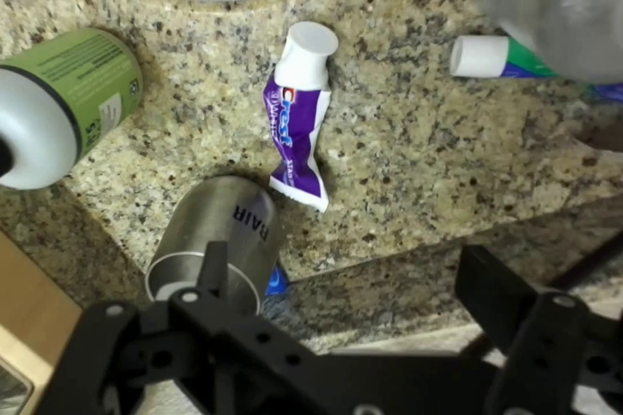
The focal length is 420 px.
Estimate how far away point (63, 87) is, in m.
0.227
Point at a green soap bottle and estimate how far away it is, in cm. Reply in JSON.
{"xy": [66, 104], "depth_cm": 22.5}
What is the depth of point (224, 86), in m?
0.306
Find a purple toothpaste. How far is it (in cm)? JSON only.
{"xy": [296, 139], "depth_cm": 30.4}
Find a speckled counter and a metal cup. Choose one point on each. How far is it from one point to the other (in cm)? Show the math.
Speckled counter: pixel (417, 178), depth ≈ 32.1 cm
Metal cup: pixel (227, 224), depth ≈ 28.1 cm
Offset across the image ≈ 14.5 cm
Depth offset = 32.1 - 28.1 = 4.0 cm
Straight-line distance = sqrt(offset across the image^2 + depth offset^2) = sqrt(14.5^2 + 4.0^2) = 15.0 cm
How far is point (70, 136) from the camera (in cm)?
22.8
